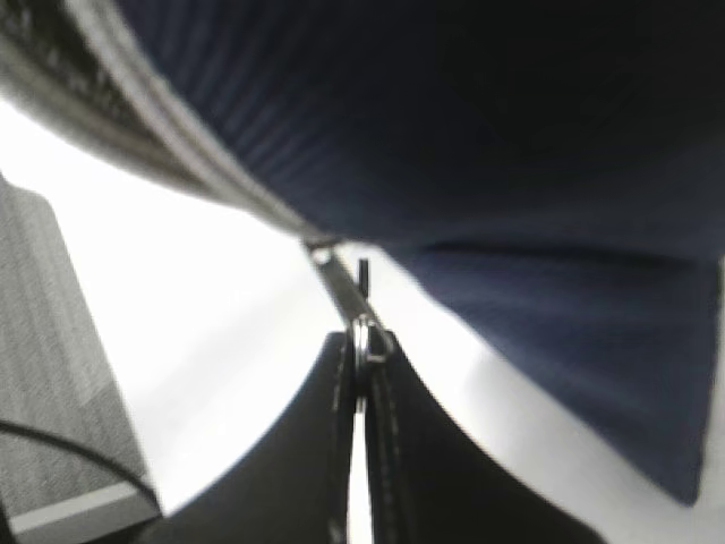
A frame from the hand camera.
How far does the camera sit from pixel x=389, y=393? (in metres) Digits only. -> 0.090
How far does the camera sit from pixel x=179, y=260? (in metres) Digits only. -> 0.251
How far does the camera sit from pixel x=659, y=490? (in metres) Digits only. -> 0.145
How far does the camera sit from pixel x=485, y=393? (in metres) Digits only. -> 0.173
How far does the camera sit from pixel x=146, y=265? (in metres) Digits only. -> 0.258
How far does the camera sit from pixel x=327, y=464? (in metres) Digits only. -> 0.071
